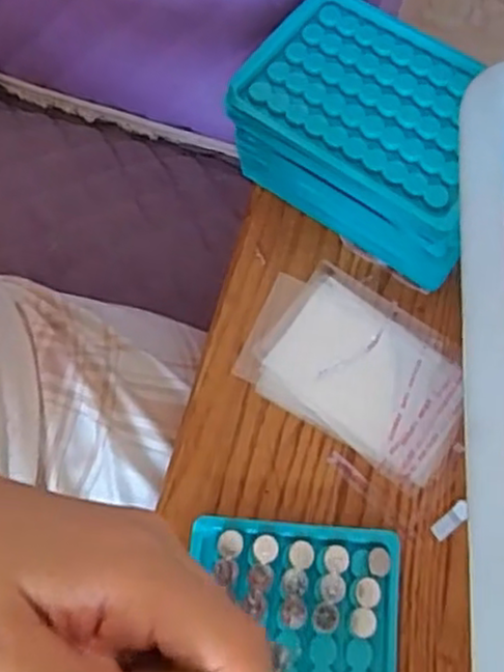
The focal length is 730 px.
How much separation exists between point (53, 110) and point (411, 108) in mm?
324

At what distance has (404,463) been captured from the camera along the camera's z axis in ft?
1.22

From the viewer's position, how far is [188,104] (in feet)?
1.60

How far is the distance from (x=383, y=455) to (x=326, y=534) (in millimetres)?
45

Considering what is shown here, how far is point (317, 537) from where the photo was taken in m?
0.36

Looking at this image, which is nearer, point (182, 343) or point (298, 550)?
point (298, 550)

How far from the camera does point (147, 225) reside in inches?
20.63

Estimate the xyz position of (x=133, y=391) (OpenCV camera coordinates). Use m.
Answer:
(-0.063, 0.027, 0.421)

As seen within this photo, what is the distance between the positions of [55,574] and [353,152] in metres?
0.22

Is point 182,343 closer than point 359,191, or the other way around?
point 359,191

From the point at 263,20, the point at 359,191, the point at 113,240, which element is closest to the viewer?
the point at 359,191

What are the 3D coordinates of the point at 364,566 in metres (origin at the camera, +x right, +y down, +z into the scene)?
(0.052, 0.101, 0.356)

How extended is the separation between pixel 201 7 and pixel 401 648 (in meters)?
0.35

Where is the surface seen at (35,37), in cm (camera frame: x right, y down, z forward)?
(-14.9, -20.4, 48.8)

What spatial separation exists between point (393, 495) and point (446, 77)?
0.683 feet

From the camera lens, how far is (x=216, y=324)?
15.93 inches

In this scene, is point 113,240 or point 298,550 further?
point 113,240

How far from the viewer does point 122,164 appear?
1.777 feet

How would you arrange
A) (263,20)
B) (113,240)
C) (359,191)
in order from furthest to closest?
1. (113,240)
2. (263,20)
3. (359,191)

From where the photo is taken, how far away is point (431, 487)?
1.210 ft

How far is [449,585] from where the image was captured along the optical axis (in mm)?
359

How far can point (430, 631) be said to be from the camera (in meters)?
0.35

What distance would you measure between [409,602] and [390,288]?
0.15 metres
